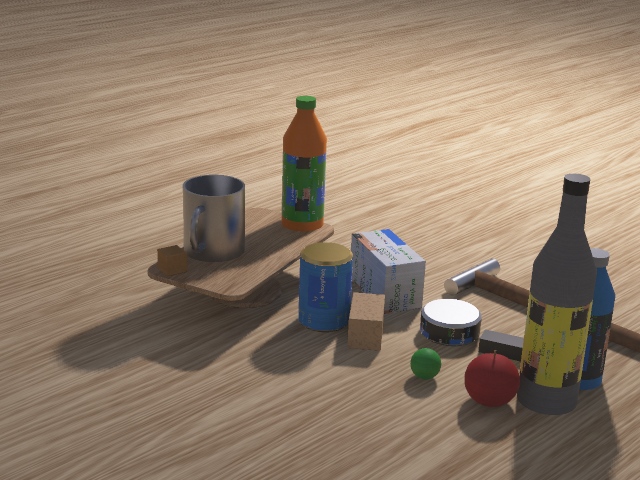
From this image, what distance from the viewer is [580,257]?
1.268 m

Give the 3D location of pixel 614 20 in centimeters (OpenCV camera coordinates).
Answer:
(97.7, -72.8, 356.4)

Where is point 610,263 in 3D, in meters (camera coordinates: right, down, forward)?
(0.478, 0.039, 1.767)

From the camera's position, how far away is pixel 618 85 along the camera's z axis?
2804 millimetres

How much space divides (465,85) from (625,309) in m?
1.246

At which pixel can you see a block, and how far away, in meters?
(172, 260), 1.492 meters

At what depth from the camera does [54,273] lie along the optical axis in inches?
65.43

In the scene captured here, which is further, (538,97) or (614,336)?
(538,97)

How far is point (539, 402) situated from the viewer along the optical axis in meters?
1.338

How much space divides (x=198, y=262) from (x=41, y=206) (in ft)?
1.624

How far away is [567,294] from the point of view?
1.273 meters

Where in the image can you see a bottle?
(559, 309)

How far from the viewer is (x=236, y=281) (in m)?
1.491

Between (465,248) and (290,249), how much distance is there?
1.163 feet

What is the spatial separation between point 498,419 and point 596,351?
0.163 metres

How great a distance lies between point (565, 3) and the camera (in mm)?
3806

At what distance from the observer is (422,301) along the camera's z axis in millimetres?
1592

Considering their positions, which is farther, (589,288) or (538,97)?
(538,97)

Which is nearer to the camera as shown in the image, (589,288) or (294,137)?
(589,288)
